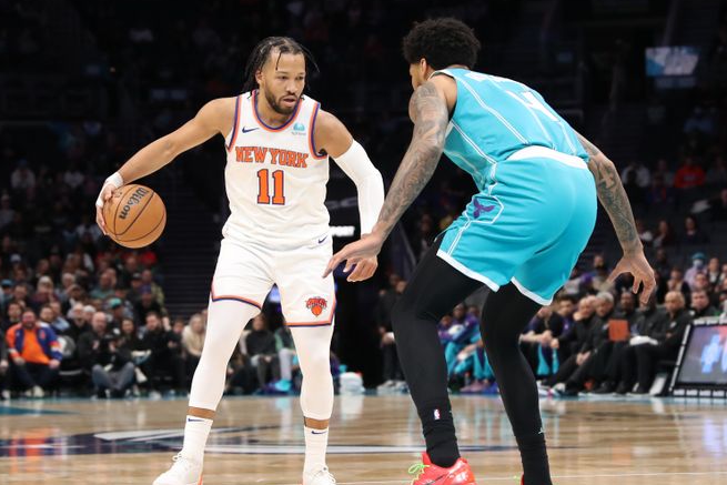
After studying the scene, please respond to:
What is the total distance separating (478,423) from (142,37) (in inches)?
783

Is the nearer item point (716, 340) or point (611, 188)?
point (611, 188)

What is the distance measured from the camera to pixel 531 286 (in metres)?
5.57

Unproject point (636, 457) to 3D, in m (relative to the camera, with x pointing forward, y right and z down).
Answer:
(8.79, 1.67, 1.32)

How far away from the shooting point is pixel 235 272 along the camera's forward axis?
21.7ft

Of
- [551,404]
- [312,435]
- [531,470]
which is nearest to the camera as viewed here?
[531,470]

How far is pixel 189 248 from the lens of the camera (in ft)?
89.2

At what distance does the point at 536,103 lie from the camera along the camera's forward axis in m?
5.74

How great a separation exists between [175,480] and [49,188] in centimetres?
2090

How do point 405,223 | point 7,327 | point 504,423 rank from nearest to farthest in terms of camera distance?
point 504,423, point 7,327, point 405,223

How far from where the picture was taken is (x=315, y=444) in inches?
262

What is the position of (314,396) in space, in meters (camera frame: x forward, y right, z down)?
(6.78, -0.23, 0.73)

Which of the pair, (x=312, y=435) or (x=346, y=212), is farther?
(x=346, y=212)

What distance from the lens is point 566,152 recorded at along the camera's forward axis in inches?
222

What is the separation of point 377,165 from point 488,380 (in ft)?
22.5

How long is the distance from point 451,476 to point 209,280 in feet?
70.9

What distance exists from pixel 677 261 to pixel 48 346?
381 inches

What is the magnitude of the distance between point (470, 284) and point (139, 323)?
1664 cm

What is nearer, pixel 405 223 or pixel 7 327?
pixel 7 327

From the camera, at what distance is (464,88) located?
18.2 ft

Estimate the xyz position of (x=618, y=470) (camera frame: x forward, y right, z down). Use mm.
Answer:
(7954, 1412, 1259)

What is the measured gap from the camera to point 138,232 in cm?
701

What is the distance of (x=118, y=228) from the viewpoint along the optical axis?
6.88m
